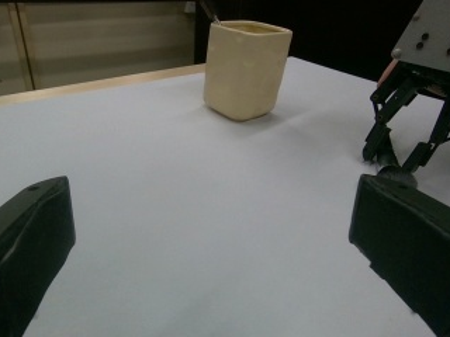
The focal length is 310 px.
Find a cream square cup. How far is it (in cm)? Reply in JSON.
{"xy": [248, 44], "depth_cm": 33.9}
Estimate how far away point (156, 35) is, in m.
1.716
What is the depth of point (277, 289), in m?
0.196
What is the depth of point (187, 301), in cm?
18.6
